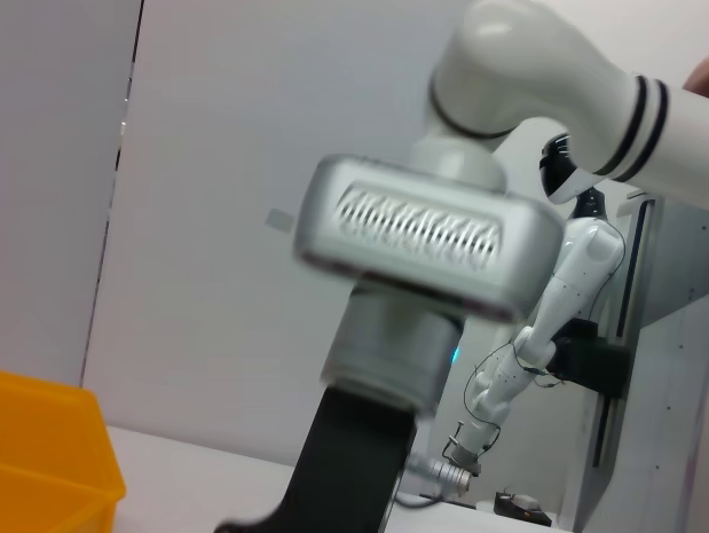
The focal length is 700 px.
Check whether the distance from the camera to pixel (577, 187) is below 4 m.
yes
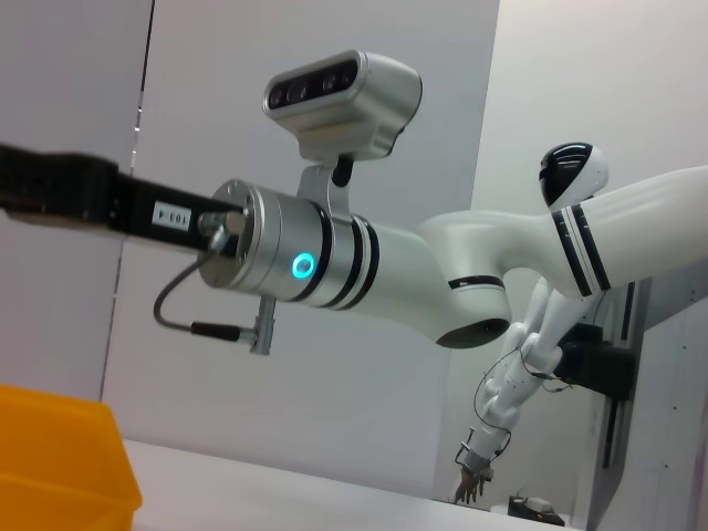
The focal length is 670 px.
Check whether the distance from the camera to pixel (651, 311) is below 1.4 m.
no
